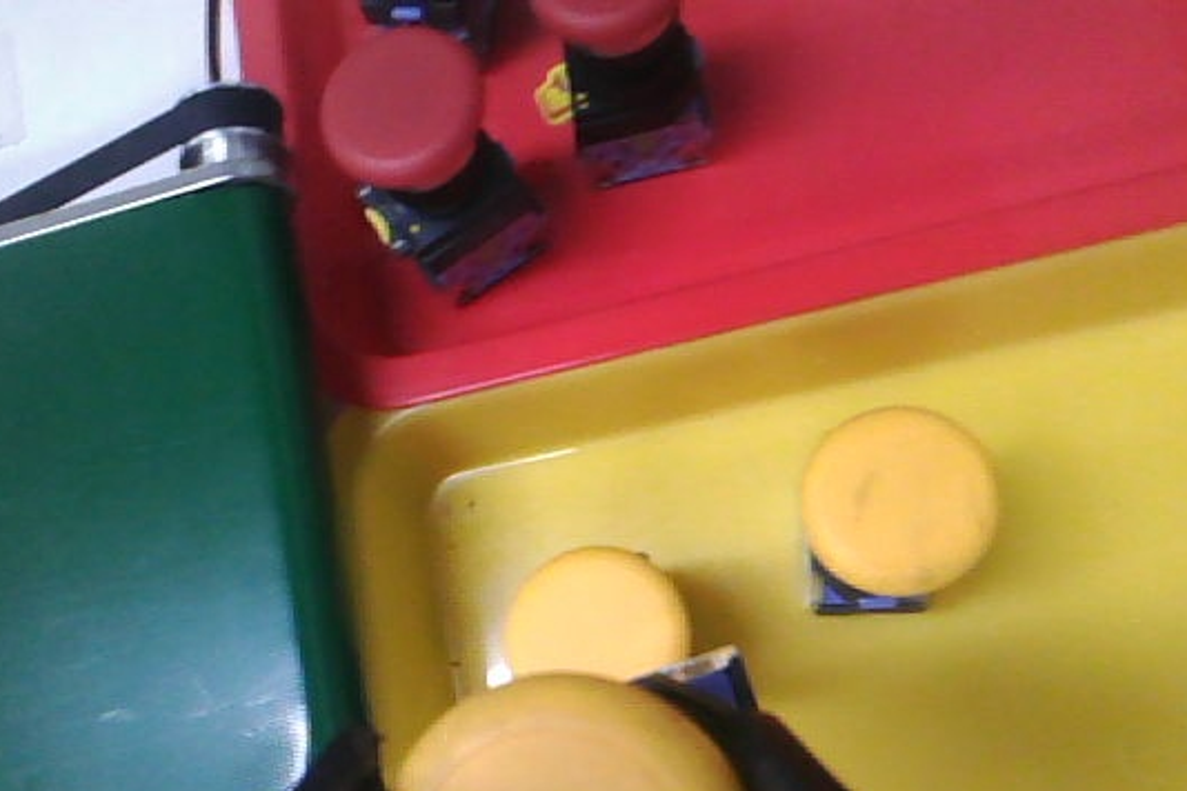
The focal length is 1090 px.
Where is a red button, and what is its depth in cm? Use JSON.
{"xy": [403, 105], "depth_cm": 24.7}
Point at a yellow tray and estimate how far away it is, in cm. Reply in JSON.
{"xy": [1054, 732], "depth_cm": 27.4}
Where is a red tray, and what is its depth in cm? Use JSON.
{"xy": [932, 138], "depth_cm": 30.5}
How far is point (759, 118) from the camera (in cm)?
31.4
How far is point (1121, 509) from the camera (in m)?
0.280
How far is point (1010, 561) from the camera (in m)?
0.282
